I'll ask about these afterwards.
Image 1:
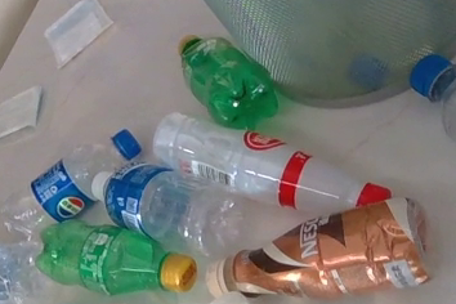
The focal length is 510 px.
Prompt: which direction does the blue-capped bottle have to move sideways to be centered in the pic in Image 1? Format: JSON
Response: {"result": "right"}

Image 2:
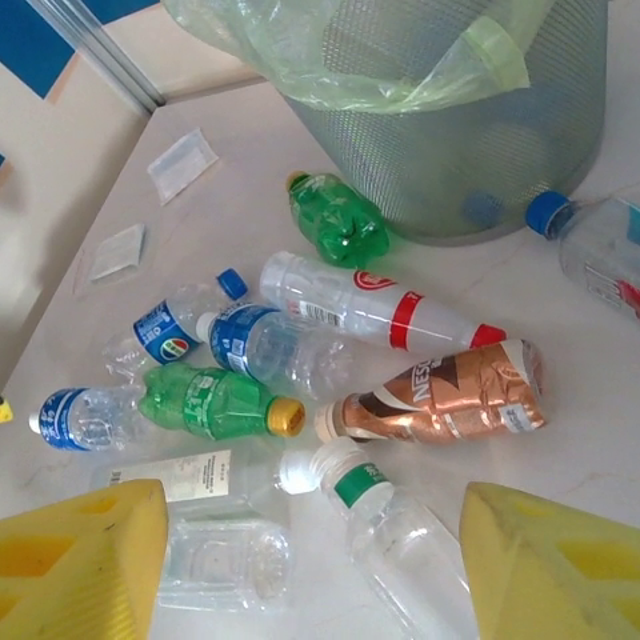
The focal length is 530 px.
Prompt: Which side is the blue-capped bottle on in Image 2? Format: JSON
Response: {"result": "left"}

